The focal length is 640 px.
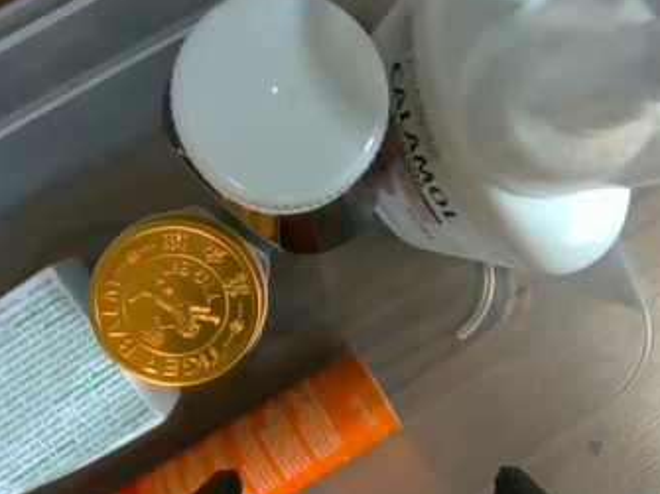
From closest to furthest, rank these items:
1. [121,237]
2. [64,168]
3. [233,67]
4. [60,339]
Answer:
[233,67] < [121,237] < [60,339] < [64,168]

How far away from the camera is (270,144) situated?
8.7 cm

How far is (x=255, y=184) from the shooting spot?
87 mm

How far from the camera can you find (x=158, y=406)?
0.17 meters

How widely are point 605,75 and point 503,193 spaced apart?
0.04 meters

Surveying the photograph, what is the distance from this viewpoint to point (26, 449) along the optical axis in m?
0.17

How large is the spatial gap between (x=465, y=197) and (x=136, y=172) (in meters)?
0.12

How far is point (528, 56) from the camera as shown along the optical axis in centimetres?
8.5

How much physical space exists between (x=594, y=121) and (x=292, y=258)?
0.14 m

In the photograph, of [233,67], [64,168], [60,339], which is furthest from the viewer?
[64,168]

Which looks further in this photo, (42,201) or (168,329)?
(42,201)

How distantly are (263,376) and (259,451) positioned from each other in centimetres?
3.5

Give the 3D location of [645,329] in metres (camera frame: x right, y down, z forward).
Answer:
(0.114, 0.030, 0.221)

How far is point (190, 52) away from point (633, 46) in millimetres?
54

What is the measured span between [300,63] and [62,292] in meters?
0.11

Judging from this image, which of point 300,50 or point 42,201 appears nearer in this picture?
point 300,50

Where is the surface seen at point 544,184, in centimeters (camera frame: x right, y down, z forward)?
(3.4, -1.0, 9.8)

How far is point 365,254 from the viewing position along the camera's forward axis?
0.21m

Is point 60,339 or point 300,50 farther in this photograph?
point 60,339

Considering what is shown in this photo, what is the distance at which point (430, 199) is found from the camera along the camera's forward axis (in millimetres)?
134

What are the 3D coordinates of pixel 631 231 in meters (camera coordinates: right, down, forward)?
(0.106, -0.006, 0.217)

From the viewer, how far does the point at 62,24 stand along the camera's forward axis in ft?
0.34

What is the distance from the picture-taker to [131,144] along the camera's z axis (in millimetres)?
199
